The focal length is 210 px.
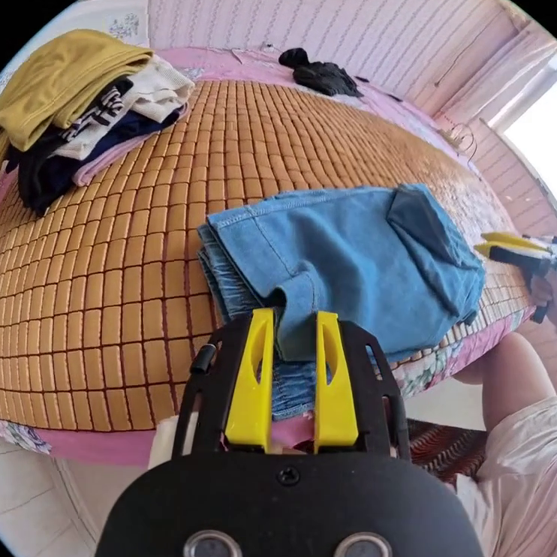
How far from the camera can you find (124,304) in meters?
0.181

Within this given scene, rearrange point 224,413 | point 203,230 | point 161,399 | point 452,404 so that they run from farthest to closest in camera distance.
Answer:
point 452,404
point 203,230
point 161,399
point 224,413

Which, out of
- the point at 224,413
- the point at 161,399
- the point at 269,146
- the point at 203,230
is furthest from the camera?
the point at 269,146

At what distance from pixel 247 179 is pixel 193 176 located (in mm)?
76

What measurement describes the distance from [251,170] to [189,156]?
10.4cm

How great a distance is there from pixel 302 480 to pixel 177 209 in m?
0.274

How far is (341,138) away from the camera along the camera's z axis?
1.396 feet

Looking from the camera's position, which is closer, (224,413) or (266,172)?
(224,413)

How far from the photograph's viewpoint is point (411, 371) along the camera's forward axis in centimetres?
21.3

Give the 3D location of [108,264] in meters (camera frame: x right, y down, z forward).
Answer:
(-0.187, -0.022, 0.192)

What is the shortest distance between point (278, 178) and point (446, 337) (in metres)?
0.341

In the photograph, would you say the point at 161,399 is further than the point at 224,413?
Yes

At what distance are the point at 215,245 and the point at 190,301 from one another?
2.31 inches

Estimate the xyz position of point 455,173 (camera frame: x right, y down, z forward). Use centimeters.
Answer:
(74.6, -49.7, 66.6)

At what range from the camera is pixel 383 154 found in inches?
18.20

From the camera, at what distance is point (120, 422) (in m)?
0.132

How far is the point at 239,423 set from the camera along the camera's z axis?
0.193 ft

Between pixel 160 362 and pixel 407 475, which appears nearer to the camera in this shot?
pixel 407 475

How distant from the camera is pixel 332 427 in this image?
0.056 m

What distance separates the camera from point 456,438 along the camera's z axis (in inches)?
10.47

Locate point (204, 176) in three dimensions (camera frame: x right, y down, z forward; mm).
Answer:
(-103, -144, 271)

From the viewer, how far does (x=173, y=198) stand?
0.244 metres

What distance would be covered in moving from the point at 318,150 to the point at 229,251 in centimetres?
31.3
